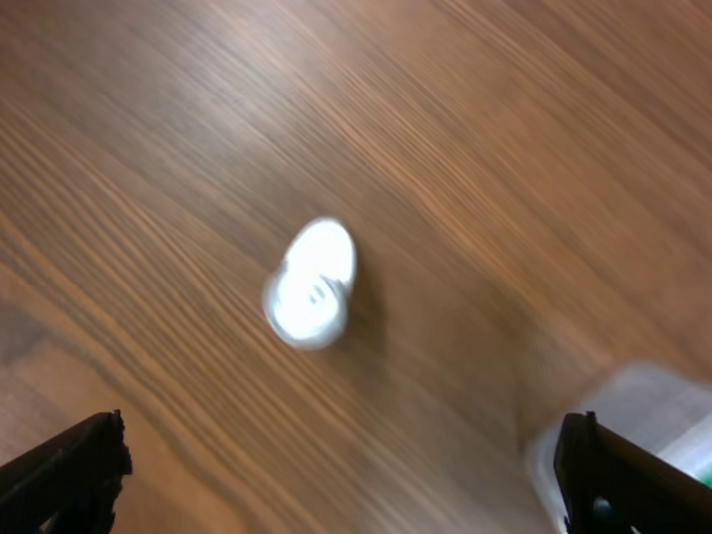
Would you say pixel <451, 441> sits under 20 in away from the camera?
yes
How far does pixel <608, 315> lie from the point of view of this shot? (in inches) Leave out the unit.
12.8
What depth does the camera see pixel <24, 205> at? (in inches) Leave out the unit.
12.6
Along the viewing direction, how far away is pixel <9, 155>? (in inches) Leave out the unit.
12.4
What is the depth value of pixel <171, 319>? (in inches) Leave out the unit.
12.9
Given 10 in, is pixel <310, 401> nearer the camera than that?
no
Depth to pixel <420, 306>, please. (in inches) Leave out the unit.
12.8
